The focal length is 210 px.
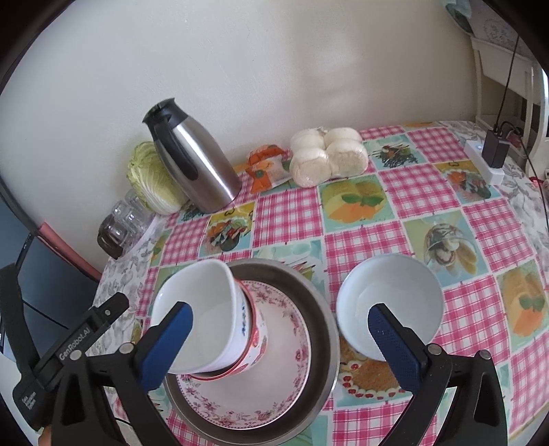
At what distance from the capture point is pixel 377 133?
0.42m

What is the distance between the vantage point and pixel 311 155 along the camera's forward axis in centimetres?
34.2

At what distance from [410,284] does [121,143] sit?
810mm

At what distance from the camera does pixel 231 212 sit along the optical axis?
0.44 metres

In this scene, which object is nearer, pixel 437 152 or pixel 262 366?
pixel 262 366

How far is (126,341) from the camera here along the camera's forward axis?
34.3 centimetres

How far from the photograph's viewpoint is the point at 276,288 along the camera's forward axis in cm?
23.2

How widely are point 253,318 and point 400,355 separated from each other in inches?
5.37

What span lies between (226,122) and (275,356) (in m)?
0.54

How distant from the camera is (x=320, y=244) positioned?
31.6 centimetres

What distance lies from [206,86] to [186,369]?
567 mm

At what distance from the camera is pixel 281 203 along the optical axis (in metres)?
0.39

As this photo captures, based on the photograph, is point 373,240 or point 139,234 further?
point 139,234

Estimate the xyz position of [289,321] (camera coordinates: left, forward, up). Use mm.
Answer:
(-12, 222, -88)

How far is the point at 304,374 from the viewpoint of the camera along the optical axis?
16.9 centimetres

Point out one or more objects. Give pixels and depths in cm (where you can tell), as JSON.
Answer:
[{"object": "red-rimmed bowl", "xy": [254, 345], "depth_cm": 17.0}, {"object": "checked tablecloth", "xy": [292, 213], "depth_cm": 37.0}, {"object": "metal basin", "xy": [318, 309], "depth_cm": 20.0}, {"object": "orange packet", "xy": [265, 168], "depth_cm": 41.3}, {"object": "charger", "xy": [493, 149]}, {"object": "floral plate", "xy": [275, 387], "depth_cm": 18.6}]

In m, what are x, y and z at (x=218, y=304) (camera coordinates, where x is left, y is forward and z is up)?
(0.070, 0.231, -0.073)

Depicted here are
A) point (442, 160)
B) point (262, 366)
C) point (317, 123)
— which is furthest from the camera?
point (317, 123)
